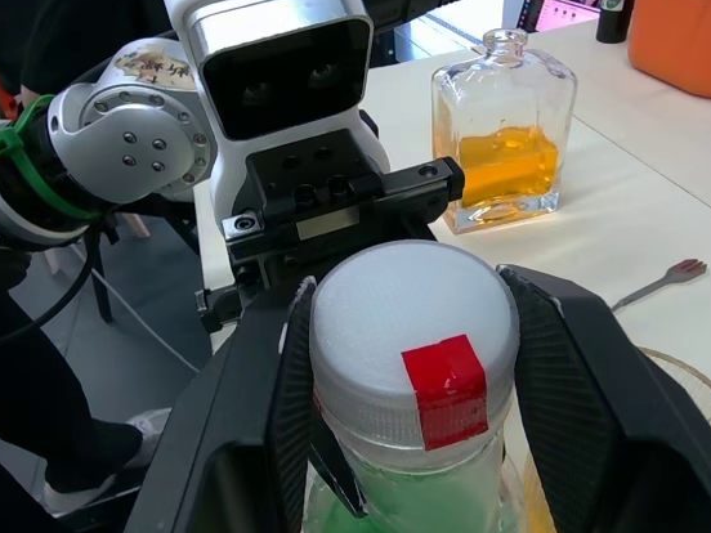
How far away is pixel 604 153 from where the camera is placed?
1.536ft

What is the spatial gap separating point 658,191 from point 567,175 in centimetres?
7.4

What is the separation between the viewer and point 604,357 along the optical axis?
65 millimetres

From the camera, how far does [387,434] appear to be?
0.08 metres

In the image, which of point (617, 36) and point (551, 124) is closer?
point (551, 124)

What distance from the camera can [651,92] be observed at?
1.782 feet

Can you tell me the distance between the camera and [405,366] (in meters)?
0.08

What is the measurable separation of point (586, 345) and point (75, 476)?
43.17 inches

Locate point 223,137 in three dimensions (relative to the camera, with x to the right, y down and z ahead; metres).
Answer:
(-0.036, -0.036, 0.140)

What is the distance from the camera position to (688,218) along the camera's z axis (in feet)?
1.28

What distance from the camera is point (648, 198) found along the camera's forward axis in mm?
414

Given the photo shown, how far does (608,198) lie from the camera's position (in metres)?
0.42

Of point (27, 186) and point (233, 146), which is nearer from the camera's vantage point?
point (233, 146)

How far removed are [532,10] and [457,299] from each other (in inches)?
45.89

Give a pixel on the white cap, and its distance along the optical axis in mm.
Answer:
[411, 319], 84 mm

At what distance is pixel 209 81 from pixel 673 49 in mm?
577

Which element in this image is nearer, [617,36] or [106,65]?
[106,65]

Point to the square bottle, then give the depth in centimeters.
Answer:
[504,139], 36.6 centimeters

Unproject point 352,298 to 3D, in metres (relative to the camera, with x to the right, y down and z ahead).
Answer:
(0.000, 0.005, 0.089)
